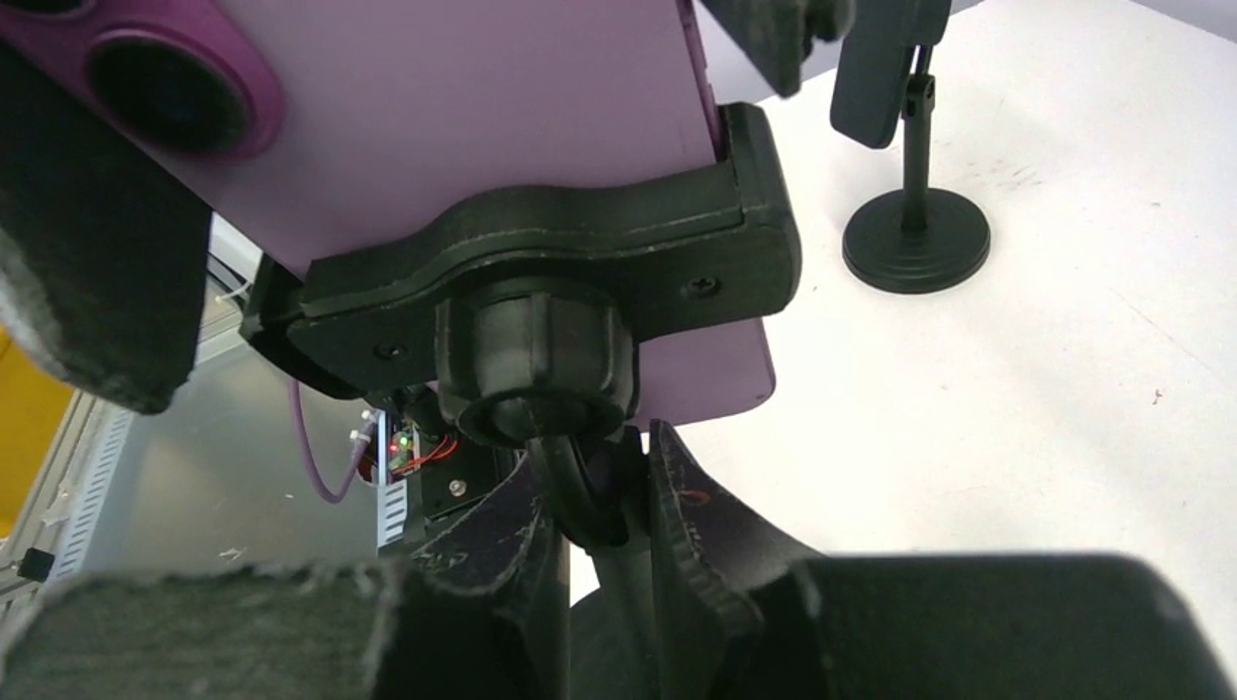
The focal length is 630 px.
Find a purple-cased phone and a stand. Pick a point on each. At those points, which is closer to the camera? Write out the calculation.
Purple-cased phone: at (384, 108), depth ≈ 7.6 cm
Stand: at (916, 239), depth ≈ 51.2 cm
Depths: 7.6 < 51.2
Closer: purple-cased phone
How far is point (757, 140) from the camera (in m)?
0.09
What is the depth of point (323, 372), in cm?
10.6
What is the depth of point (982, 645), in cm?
3.2
